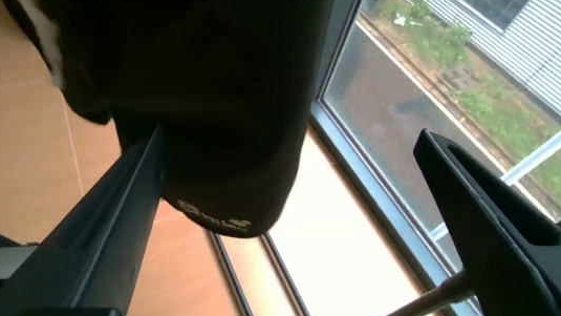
> Tell me if the spot at pixel x=368, y=277 is nearer to the camera than 25 inches. Write 1 for yes and 0 for no.
0
> The spot at pixel x=427, y=224 — depth?
46.2 inches
> Check whether the distance from the camera to the spot at pixel x=325, y=282 is below 33 inches. Write 1 for yes and 0 for no.
0
> At what distance from the camera does the spot at pixel x=277, y=269 appear?
43.1 inches
> How far into the scene is the spot at pixel x=508, y=302, counting from the camera?
3.8 inches
> If I'm looking through this camera, how far away is the spot at pixel x=92, y=259?
3.4 inches
